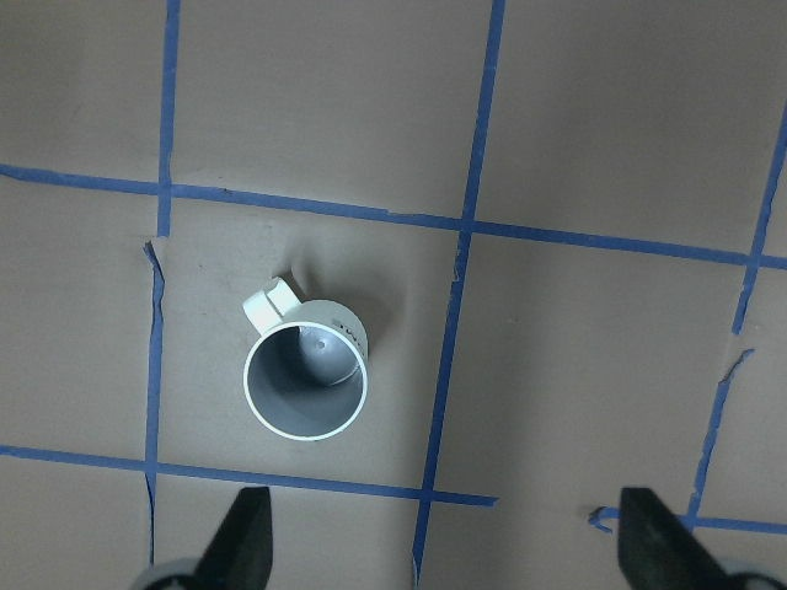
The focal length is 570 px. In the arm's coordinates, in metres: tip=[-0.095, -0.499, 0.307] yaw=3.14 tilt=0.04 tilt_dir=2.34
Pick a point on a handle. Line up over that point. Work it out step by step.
Handle: pixel (266, 306)
Going straight down, the gripper lands at: (403, 312)
Gap right in the image: about -0.103 m
Gap up in the image: about 0.016 m
Image right, in the arm's axes = (cos(yaw), sin(yaw)) = (cos(3.14), sin(3.14)) = (-1.000, 0.002)
Image up, in the arm's axes = (-sin(yaw), cos(yaw)) = (-0.002, -1.000)
Move = gap right * image right + gap up * image up = -0.103 * (-1.000, 0.002) + 0.016 * (-0.002, -1.000) = (0.103, -0.016) m
Goal = tip + move = (-0.095, -0.499) + (0.103, -0.016) = (0.008, -0.515) m
Length of the move = sqrt(0.103^2 + (-0.016)^2) = 0.104 m
Lined up before moving (within 0.02 m)? 0.104 >= 0.02, so no
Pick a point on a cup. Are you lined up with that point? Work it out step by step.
Cup: pixel (304, 371)
Going straight down, the gripper lands at: (403, 312)
Gap right in the image: about -0.085 m
Gap up in the image: about -0.049 m
Image right, in the arm's axes = (cos(yaw), sin(yaw)) = (cos(3.14), sin(3.14)) = (-1.000, 0.002)
Image up, in the arm's axes = (-sin(yaw), cos(yaw)) = (-0.002, -1.000)
Move = gap right * image right + gap up * image up = -0.085 * (-1.000, 0.002) + (-0.049) * (-0.002, -1.000) = (0.085, 0.049) m
Goal = tip + move = (-0.095, -0.499) + (0.085, 0.049) = (-0.010, -0.450) m
Length of the move = sqrt(0.085^2 + 0.049^2) = 0.098 m
Lined up (within 0.02 m)? 0.098 >= 0.02, so no
